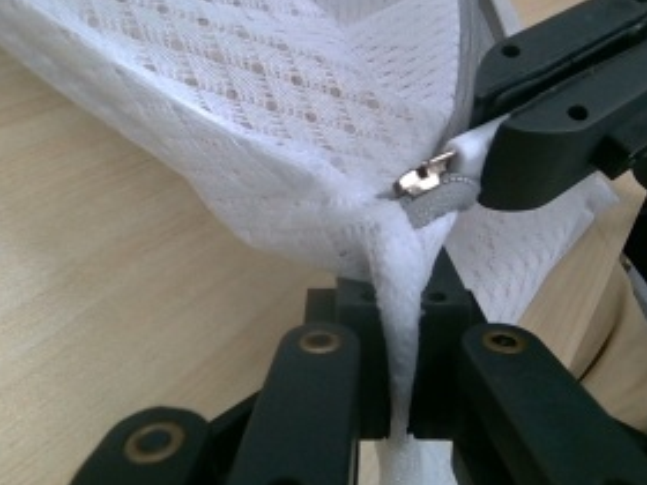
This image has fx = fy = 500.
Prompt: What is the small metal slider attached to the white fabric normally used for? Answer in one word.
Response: Zipping

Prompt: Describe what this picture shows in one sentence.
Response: Black robotic grippers hold a white mesh item with a zipper over a light wood-grain surface.

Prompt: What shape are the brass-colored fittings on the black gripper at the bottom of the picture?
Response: Round, like rings

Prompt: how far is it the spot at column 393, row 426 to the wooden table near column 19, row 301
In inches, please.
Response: 3.7

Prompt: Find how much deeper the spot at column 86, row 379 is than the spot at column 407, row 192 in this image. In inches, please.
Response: 1.7

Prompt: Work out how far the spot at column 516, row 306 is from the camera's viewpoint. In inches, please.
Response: 8.4

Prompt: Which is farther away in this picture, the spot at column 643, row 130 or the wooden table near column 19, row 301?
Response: wooden table near column 19, row 301

